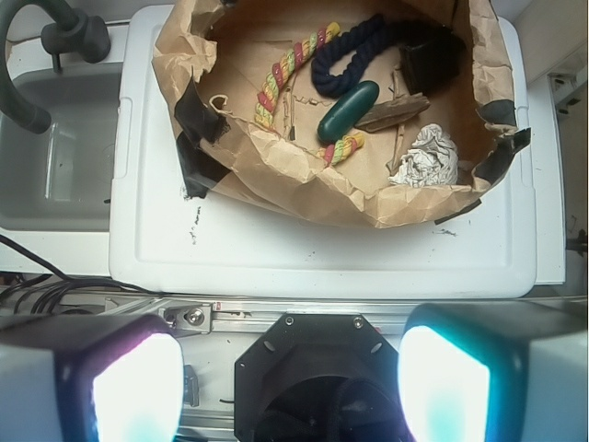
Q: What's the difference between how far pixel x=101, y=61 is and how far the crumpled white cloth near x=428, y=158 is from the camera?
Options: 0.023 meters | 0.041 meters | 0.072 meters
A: 0.072 meters
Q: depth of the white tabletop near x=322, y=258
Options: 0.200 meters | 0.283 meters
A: 0.283 meters
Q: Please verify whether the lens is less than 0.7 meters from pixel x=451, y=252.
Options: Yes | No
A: Yes
